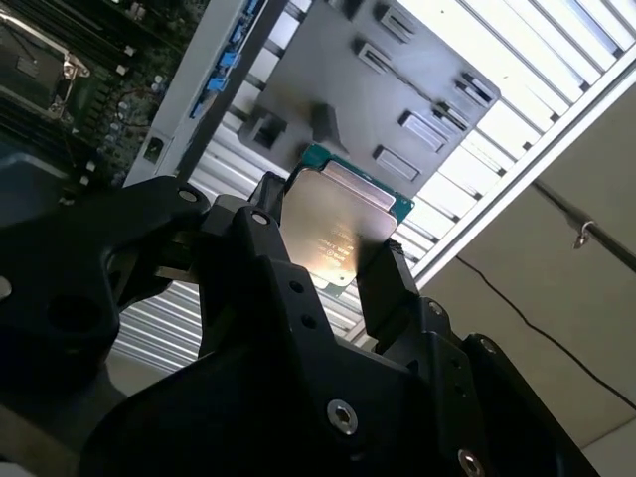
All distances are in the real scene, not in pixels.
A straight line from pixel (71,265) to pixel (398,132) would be 0.42 m long.
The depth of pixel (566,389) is 2.06 m.
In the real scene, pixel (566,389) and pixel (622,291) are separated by 0.68 m, point to point.
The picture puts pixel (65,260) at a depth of 0.07 m.
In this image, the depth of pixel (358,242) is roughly 0.15 m.
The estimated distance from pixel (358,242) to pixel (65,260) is 0.10 m.
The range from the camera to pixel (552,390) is 2.07 m.
